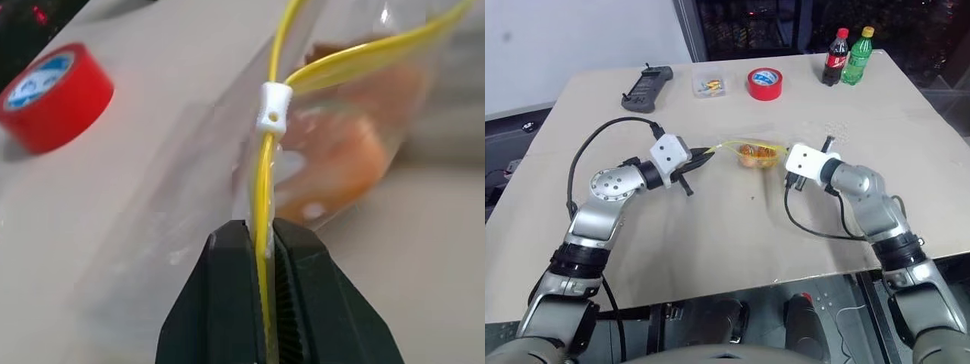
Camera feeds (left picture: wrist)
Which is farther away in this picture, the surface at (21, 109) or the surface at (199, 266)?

The surface at (21, 109)

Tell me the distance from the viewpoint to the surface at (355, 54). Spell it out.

Eleven centimetres

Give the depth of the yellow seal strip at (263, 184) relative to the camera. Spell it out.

Nine centimetres

